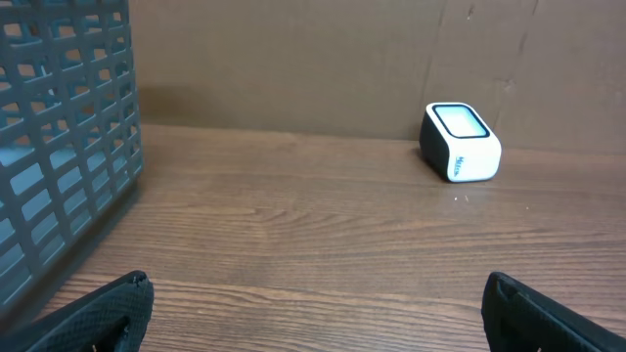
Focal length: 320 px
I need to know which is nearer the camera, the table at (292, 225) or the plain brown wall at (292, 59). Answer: table
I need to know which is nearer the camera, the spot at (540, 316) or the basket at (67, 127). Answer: spot at (540, 316)
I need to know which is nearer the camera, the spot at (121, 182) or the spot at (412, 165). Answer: spot at (121, 182)
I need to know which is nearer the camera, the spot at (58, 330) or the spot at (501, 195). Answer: spot at (58, 330)
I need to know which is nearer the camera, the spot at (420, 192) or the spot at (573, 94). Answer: spot at (420, 192)
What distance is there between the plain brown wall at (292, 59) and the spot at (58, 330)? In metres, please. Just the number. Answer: 0.543
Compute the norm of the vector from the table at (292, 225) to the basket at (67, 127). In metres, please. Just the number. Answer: 0.230
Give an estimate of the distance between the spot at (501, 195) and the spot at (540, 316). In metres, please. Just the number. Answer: 0.434
